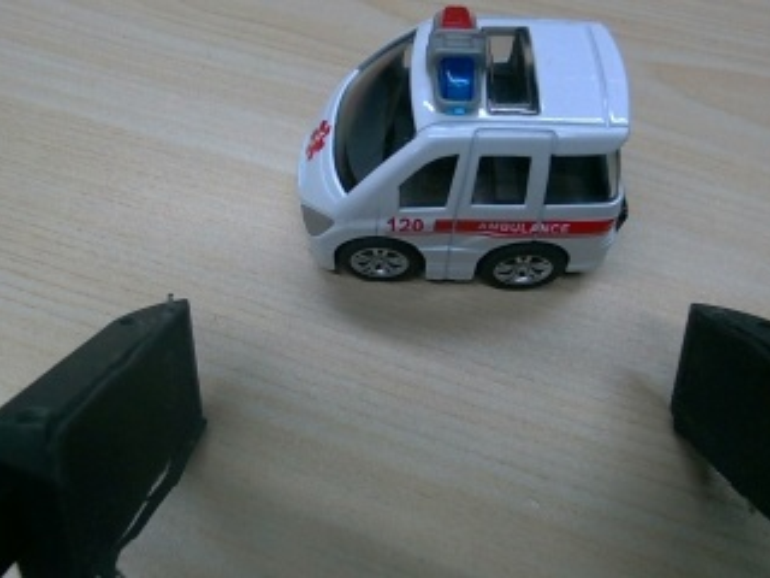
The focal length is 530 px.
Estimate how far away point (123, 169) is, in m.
0.13
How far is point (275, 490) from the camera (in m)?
0.09
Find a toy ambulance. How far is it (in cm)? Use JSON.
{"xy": [460, 162], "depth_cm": 8.5}
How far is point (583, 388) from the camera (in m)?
0.10
